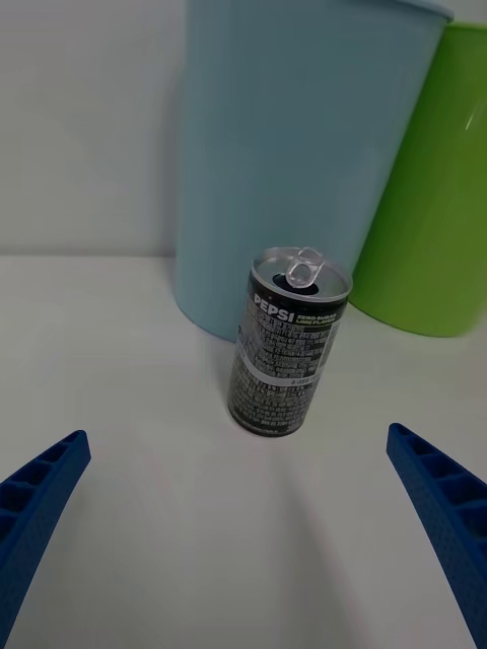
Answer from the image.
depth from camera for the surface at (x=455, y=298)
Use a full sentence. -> The distance from the camera to the surface at (x=455, y=298) comes out to 33.9cm.
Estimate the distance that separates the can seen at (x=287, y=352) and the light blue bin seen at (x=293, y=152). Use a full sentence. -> Between the can seen at (x=287, y=352) and the light blue bin seen at (x=293, y=152), the distance is 11.7cm.
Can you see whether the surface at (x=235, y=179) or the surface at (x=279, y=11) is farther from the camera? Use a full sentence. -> Of the pair the surface at (x=235, y=179) and the surface at (x=279, y=11), the one farther out is the surface at (x=235, y=179).
